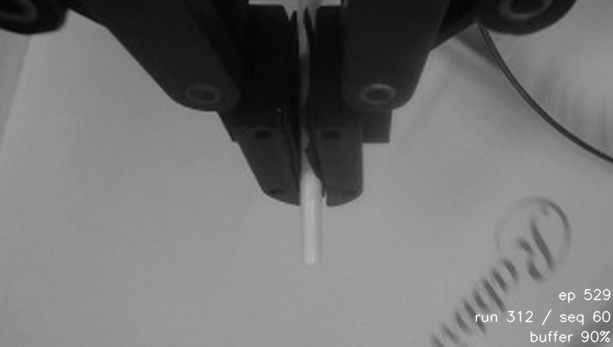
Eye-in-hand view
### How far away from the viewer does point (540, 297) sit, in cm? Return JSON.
{"answer_cm": 18.2}

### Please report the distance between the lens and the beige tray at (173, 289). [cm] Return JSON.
{"answer_cm": 21.6}

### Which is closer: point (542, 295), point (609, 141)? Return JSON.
{"answer": "point (609, 141)"}

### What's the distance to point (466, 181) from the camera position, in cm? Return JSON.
{"answer_cm": 17.1}

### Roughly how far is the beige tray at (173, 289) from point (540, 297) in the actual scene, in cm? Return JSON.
{"answer_cm": 16.3}

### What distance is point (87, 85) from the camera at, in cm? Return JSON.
{"answer_cm": 18.8}

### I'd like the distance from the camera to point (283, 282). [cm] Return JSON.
{"answer_cm": 20.4}

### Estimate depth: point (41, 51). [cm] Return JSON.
{"answer_cm": 18.7}

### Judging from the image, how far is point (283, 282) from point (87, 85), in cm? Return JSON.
{"answer_cm": 11.2}

